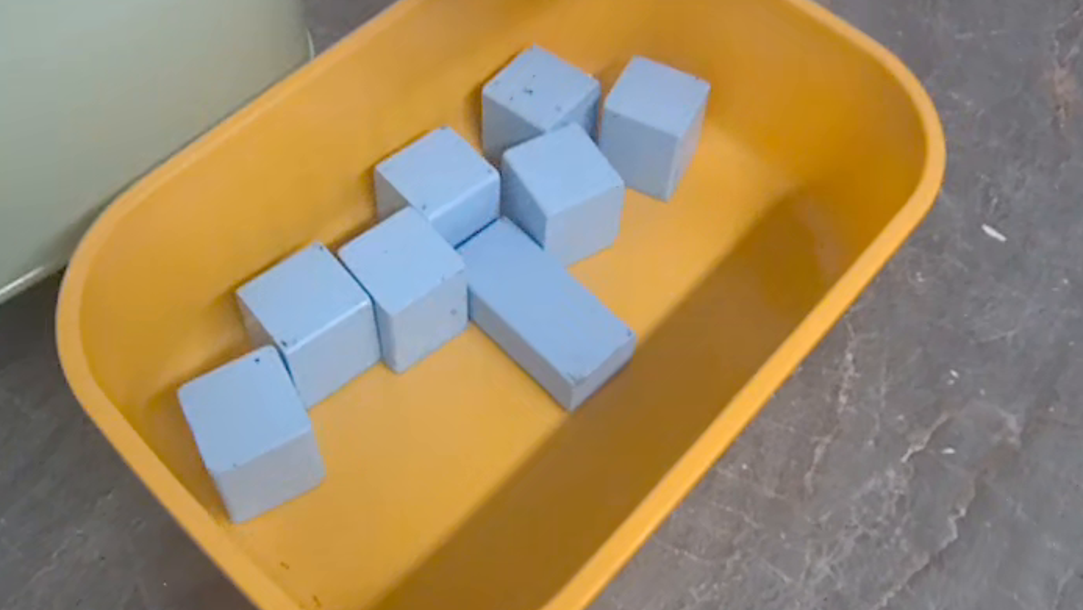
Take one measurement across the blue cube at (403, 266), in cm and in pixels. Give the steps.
Physical size ≈ 4.1 cm
Opposite edges: (383, 219), (438, 348)
Apparent size = √((438 - 383)² + (348 - 219)²) = 140 px
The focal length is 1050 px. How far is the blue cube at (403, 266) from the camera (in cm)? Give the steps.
Depth = focal length · physical size / apparent size = 1050 · 4.1 / 140 = 30.8 cm
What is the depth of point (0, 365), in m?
0.335
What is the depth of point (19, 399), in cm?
32.8
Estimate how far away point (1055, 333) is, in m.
0.353
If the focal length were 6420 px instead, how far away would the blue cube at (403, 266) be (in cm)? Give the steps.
Depth = focal length · physical size / apparent size = 6420 · 4.1 / 140 = 188.0 cm
